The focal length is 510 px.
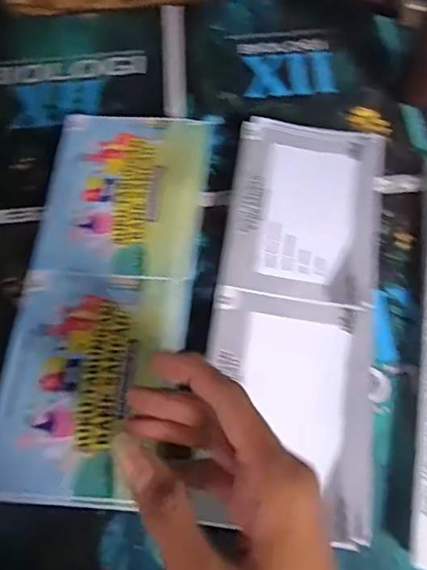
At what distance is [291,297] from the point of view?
1.275 feet

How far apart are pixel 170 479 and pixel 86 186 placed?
268mm

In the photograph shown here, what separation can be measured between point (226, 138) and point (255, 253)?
0.14m

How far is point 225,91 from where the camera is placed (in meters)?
0.49

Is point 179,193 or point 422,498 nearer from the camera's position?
point 422,498

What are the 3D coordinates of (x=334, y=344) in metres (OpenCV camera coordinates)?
(0.088, 0.041, 0.376)

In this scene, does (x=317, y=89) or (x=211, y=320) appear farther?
(x=317, y=89)

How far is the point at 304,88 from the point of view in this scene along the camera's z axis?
0.48 m

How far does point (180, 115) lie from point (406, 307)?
267 millimetres

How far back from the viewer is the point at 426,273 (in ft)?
1.27

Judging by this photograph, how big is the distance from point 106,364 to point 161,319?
0.164 feet

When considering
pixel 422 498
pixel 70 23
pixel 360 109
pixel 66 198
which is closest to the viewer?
pixel 422 498

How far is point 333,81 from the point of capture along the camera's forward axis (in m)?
0.48

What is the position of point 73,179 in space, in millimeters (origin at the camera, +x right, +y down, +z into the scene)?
(-118, -90, 430)

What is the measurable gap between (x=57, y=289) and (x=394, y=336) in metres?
0.26

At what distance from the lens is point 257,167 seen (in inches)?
16.65

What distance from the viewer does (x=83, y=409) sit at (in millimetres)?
368

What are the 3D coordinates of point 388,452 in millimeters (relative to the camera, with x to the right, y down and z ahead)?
(119, 112, 359)

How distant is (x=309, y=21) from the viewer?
20.87 inches

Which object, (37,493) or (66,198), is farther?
(66,198)

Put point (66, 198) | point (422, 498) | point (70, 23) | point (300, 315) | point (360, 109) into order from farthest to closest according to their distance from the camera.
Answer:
point (70, 23)
point (360, 109)
point (66, 198)
point (300, 315)
point (422, 498)

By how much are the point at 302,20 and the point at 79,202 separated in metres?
0.32

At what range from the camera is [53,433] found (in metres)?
0.36
